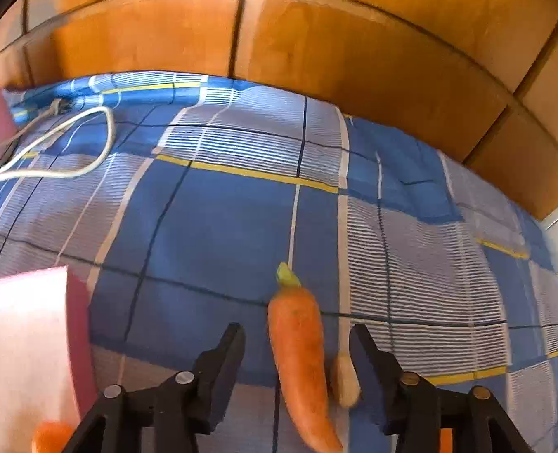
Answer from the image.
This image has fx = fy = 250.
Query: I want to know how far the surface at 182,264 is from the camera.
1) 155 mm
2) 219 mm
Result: 1
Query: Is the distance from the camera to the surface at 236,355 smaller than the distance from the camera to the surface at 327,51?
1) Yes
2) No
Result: 1
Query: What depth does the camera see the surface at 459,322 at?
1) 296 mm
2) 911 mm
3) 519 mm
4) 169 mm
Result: 4
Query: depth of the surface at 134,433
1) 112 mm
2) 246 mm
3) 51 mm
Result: 3
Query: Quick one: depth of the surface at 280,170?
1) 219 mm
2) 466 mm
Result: 1
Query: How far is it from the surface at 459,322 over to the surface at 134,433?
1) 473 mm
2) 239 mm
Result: 2
